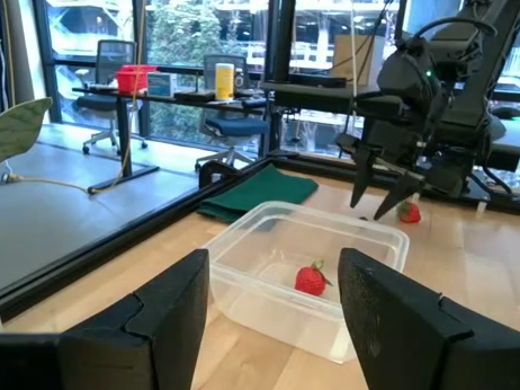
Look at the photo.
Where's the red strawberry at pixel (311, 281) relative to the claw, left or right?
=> I'd say right.
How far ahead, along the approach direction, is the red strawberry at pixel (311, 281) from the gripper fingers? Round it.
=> 23 cm along the approach axis.
